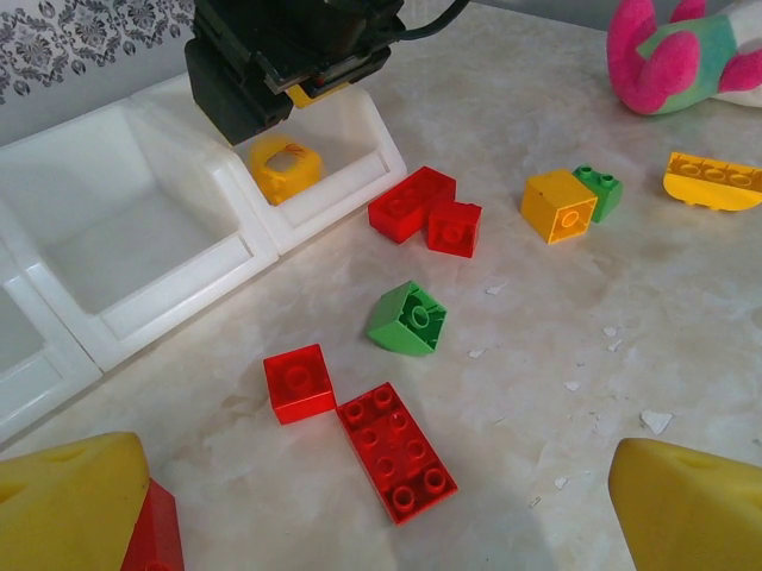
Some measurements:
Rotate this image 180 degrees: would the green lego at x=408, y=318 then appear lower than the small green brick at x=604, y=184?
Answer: no
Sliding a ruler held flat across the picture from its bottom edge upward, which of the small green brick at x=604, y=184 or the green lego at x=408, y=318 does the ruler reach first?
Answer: the green lego
